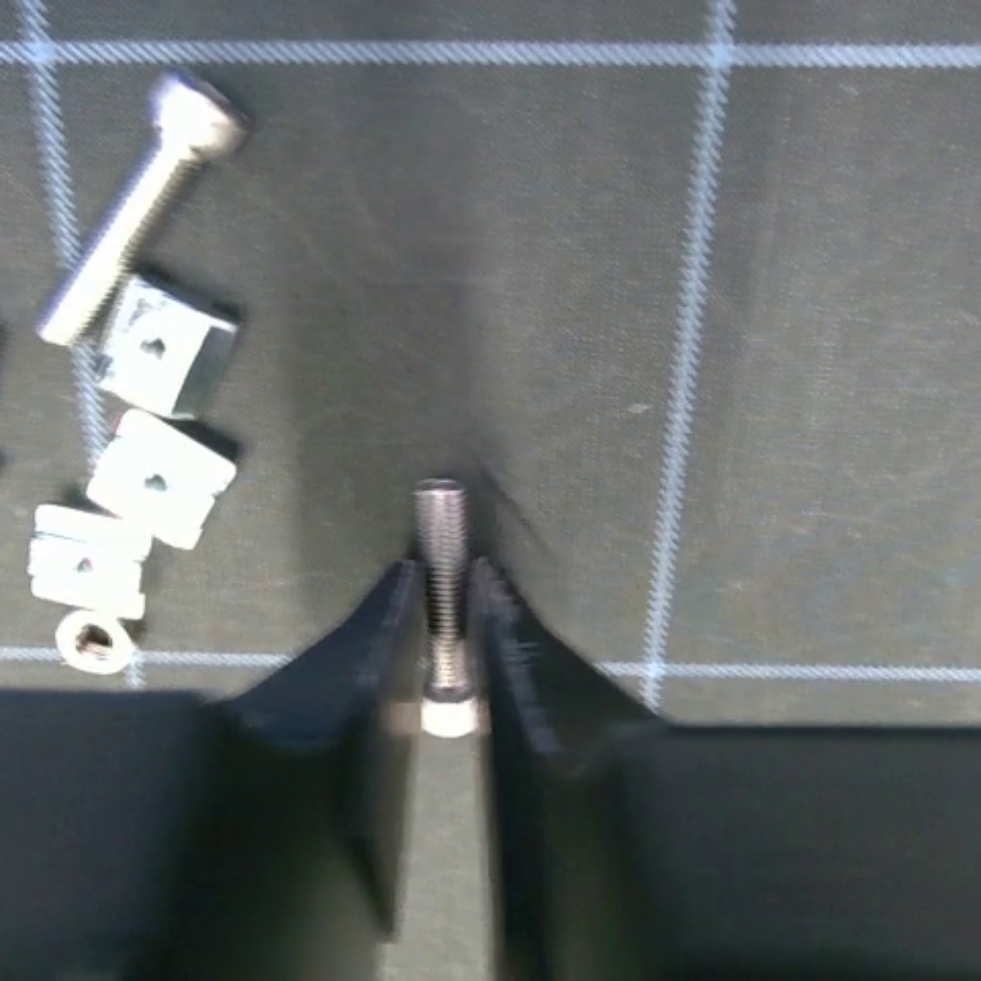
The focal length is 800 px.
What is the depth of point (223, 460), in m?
0.14
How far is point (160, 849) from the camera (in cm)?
3.3
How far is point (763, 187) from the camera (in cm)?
12.7
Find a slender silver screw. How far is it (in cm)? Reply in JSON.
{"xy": [440, 499], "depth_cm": 14.3}
